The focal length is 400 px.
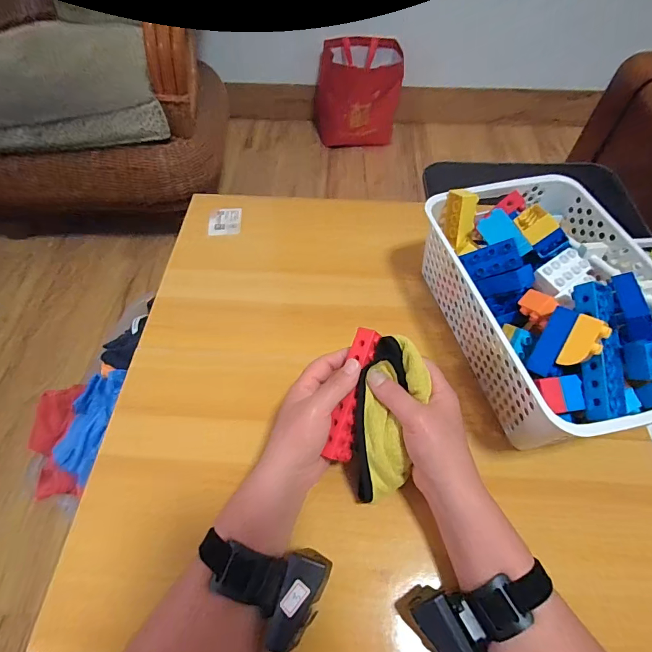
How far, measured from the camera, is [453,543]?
1.115ft

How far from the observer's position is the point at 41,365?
103.4 cm

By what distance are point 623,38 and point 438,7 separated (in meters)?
0.876

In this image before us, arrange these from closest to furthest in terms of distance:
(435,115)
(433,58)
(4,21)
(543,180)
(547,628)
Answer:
(547,628) < (543,180) < (4,21) < (435,115) < (433,58)

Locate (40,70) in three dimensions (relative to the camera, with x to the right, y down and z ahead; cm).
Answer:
(-76.3, -68.4, 107.3)

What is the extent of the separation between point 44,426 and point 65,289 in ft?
2.194

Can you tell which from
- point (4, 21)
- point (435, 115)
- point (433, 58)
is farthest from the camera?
point (433, 58)

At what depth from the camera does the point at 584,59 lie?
5.897 feet

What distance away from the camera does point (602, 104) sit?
3.534 feet

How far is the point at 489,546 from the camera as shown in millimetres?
318

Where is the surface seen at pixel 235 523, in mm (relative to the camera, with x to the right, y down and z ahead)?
(-75, 164, 333)

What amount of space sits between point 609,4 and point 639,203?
50.61 inches

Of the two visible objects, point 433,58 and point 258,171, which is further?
point 433,58

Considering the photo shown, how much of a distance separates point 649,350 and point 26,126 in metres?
1.275

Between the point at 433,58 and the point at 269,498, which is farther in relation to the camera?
the point at 433,58

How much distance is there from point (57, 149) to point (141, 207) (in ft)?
0.755

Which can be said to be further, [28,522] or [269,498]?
[28,522]

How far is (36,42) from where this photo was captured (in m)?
1.108

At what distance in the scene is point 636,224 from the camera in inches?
35.88

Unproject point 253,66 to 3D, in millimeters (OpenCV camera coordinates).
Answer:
(-290, -1044, 1615)

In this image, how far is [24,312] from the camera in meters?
1.139

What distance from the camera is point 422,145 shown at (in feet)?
5.436

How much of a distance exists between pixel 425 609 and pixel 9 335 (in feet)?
4.042
